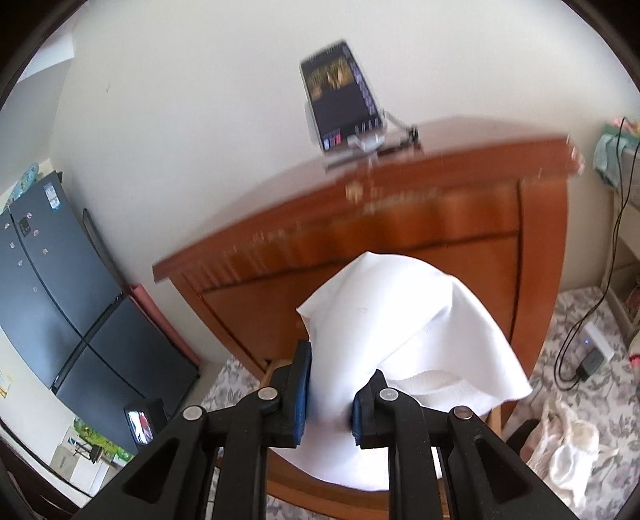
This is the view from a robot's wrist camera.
**Does the spot at pixel (418, 373) sit beyond the 80 mm mark from the camera?
a: No
b: Yes**
b

**I need the actual distance from the spot at pixel (443, 119) to the spot at pixel (188, 390), not the on-screen one.
a: 4156 mm
b: 418 mm
c: 1933 mm
d: 899 mm**
c

**Looking at this photo, what's the depth of the spot at pixel (188, 390)?
a: 511 mm
b: 851 mm
c: 1418 mm**
c

**which is deeper the spot at pixel (443, 119) or the spot at pixel (247, 249)
a: the spot at pixel (443, 119)
b: the spot at pixel (247, 249)**
a

**camera to the spot at pixel (412, 116) distance pls
a: 388 mm
b: 832 mm
c: 1781 mm
d: 3813 mm**
a

